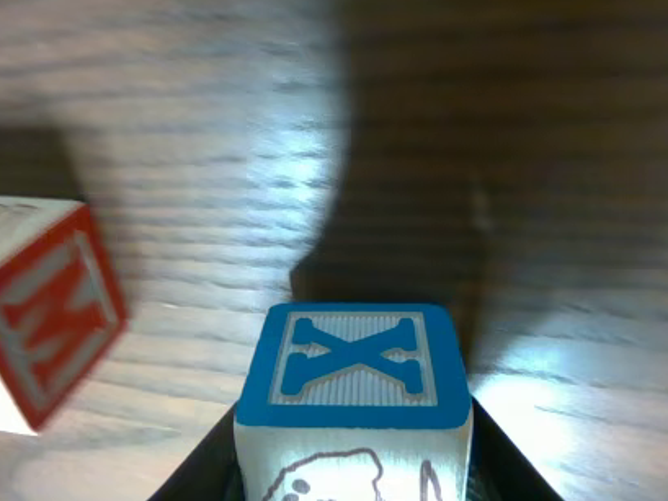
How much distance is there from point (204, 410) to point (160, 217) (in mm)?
51

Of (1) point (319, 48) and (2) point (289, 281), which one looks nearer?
(1) point (319, 48)

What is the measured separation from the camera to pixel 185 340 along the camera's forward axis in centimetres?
11.1

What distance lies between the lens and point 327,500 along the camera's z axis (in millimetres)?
70

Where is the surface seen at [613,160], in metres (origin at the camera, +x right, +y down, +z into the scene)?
(0.038, -0.012, 0.070)

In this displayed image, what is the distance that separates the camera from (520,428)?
10.1 centimetres

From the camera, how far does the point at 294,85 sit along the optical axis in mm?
76

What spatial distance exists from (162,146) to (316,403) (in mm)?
48

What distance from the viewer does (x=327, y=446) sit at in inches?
2.61

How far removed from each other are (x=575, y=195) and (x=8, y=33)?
0.089 meters

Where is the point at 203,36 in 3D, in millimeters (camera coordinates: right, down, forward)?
(-18, -30, 75)

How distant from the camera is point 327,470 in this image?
0.068 metres

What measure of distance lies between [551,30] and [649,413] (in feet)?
0.226

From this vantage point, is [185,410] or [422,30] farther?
[185,410]

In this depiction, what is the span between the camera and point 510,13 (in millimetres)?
64

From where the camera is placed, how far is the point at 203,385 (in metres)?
0.118

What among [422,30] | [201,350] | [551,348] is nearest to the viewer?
[422,30]

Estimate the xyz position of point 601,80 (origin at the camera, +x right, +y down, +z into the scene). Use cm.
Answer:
(3.4, -2.1, 6.5)

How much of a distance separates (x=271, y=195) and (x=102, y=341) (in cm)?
4.6

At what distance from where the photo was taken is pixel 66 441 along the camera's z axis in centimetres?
14.5

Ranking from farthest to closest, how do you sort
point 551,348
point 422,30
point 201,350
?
1. point 201,350
2. point 551,348
3. point 422,30

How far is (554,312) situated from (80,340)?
83 millimetres

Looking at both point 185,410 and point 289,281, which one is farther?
point 185,410
